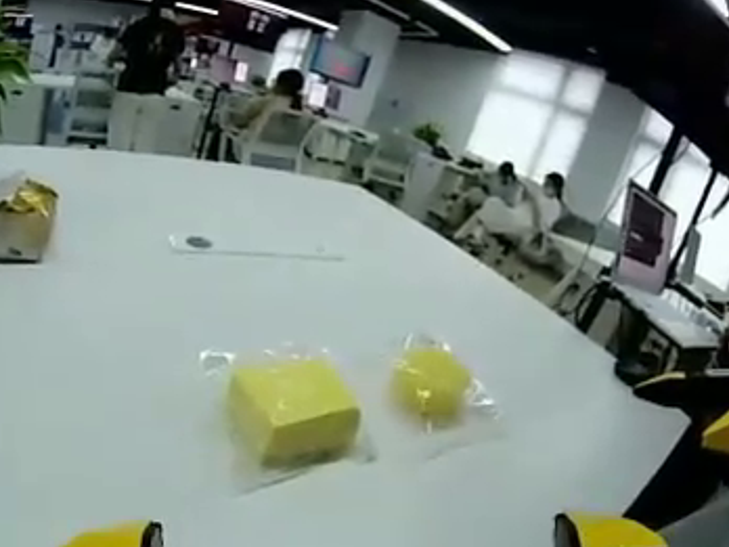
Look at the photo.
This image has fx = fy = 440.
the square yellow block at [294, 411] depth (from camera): 0.317 meters
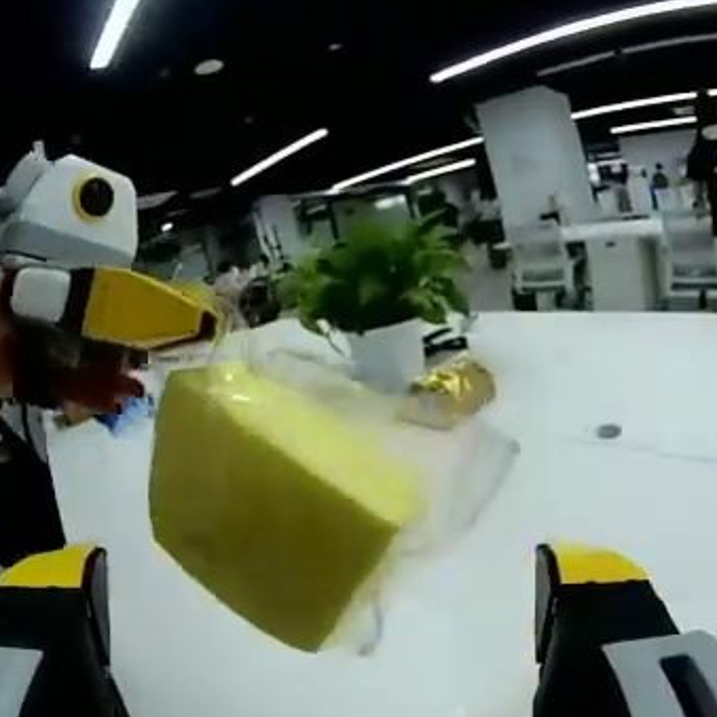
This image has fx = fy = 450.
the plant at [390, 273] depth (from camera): 0.769 meters
